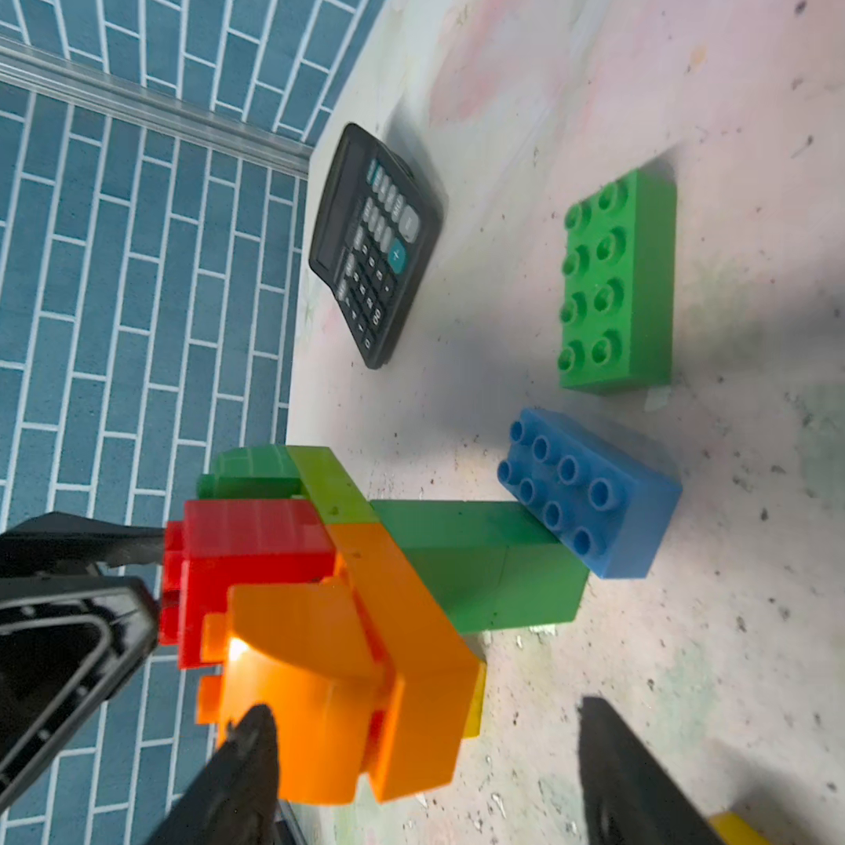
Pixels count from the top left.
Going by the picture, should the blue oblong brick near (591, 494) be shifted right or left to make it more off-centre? right
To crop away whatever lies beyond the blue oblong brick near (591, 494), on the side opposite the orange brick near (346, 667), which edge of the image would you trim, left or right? right
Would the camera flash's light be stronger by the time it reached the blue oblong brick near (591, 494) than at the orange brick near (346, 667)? no
